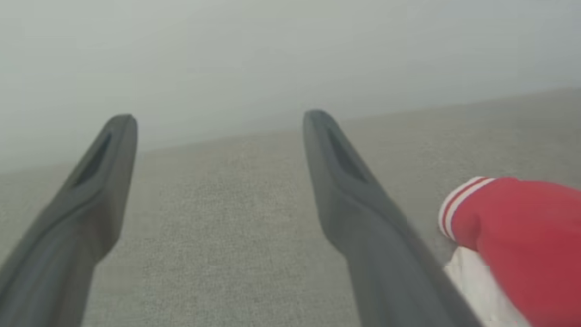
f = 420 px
The point at (556, 167) appears at a camera distance of 38.8 centimetres.
Comparing how far the point at (523, 69) and the point at (207, 36) are from the camera, the nearer is the point at (207, 36).
The camera is separated from the point at (65, 21) by 51.5 centimetres.
The point at (392, 146) and the point at (207, 36) sit about 29.9 centimetres from each other.
The point at (65, 21) and the point at (556, 167) are 57.8 centimetres apart.
The camera sees the point at (525, 261) at a depth of 25.3 centimetres.
In this photo, of the point at (392, 146) and the point at (473, 47), the one closer to the camera is the point at (392, 146).
